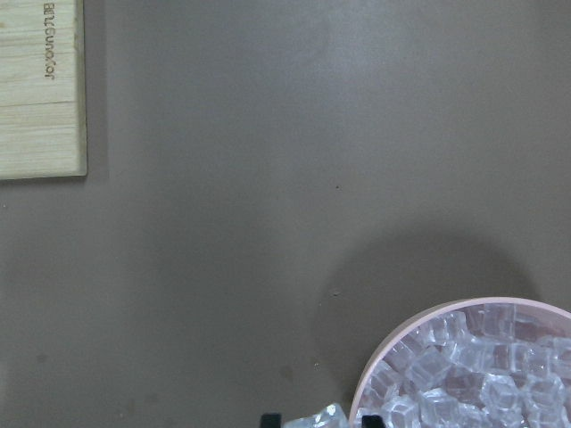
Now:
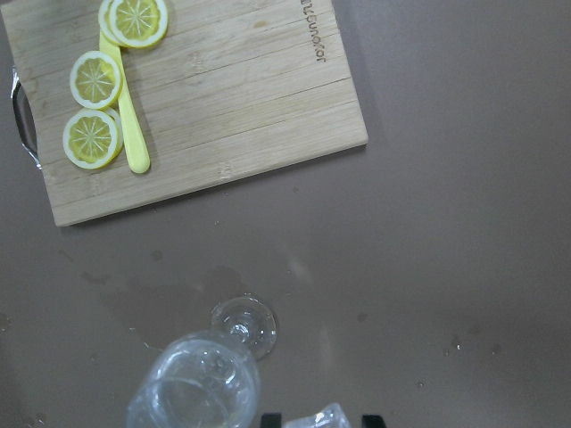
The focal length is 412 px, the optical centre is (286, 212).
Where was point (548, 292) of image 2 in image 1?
[234, 375]
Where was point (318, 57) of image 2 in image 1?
[46, 73]
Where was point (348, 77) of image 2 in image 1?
[73, 100]
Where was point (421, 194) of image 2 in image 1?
[130, 241]
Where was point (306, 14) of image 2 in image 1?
[46, 26]
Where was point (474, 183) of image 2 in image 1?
[186, 241]
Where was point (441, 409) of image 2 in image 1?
out of view
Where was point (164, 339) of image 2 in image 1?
out of view
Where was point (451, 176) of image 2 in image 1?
[164, 228]
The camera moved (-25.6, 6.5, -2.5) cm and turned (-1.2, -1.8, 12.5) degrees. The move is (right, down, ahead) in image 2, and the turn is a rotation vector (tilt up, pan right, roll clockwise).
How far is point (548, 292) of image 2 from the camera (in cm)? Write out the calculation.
In image 1: (234, 375)
Lens distortion: small
Corrected for the turn = (234, 375) rotated by (1.2, 1.8, -12.5) degrees = (283, 371)
Parallax in x = 283 − 548 = -265 px
Pixels from centre = 283 − 286 = -3 px
Depth = (focal length × move right − pixels from centre × move ahead) ÷ parallax = (412 × (-25.6) − (-3) × (-2.5)) ÷ (-265) = (-10547.2 − 7.5) ÷ (-265) = -10554.7 ÷ (-265) = 39.8 cm
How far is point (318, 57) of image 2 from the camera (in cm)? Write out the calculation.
In image 1: (46, 73)
Lens distortion: small
Corrected for the turn = (46, 73) rotated by (1.2, 1.8, -12.5) degrees = (37, 119)
Parallax in x = 37 − 318 = -281 px
Pixels from centre = 37 − 286 = -249 px
Depth = (focal length × move right − pixels from centre × move ahead) ÷ parallax = (412 × (-25.6) − (-249) × (-2.5)) ÷ (-281) = (-10547.2 − 622.5) ÷ (-281) = -11169.7 ÷ (-281) = 39.7 cm
